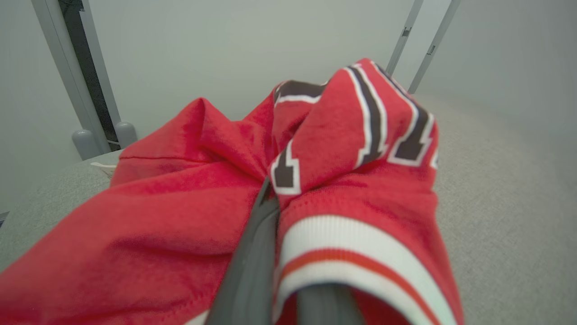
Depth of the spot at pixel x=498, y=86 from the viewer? approximately 71.4 cm
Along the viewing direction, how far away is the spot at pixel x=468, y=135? approximately 42.4 cm
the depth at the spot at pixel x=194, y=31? approximately 47.3 cm
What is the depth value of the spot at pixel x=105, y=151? approximately 51.2 cm
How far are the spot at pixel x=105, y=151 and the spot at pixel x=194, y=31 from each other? approximately 35.1 cm
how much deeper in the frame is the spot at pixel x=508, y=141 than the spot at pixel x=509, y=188 approximately 13.1 cm
